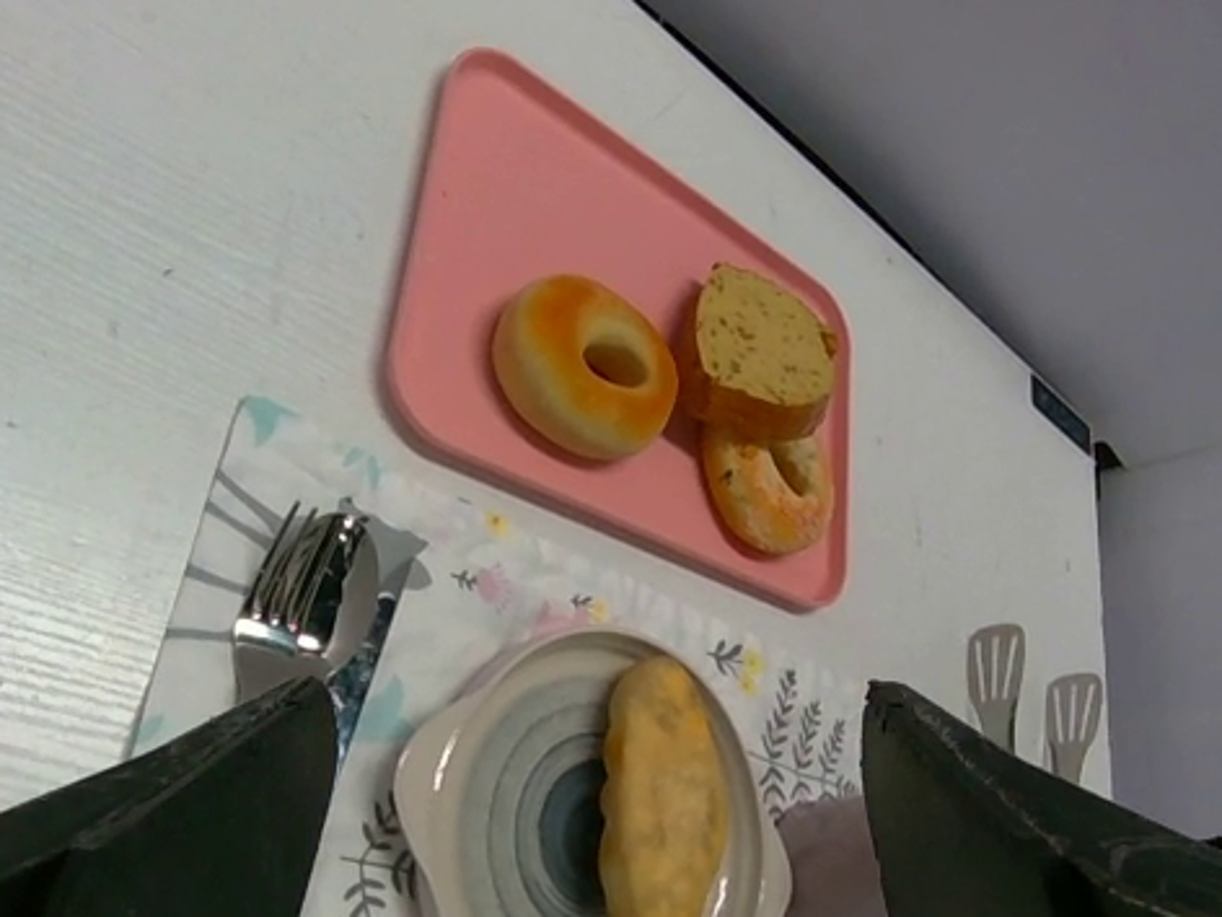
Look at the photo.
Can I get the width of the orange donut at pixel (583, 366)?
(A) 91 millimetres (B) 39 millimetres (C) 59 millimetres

(A)

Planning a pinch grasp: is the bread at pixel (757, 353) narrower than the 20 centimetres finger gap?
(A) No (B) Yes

(B)

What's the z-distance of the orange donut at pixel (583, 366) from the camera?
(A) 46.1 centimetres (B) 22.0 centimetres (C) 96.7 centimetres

(A)

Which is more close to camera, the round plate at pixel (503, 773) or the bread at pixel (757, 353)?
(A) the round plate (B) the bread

(A)

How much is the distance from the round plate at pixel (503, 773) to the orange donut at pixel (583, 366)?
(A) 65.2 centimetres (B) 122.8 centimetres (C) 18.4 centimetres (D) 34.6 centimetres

(C)

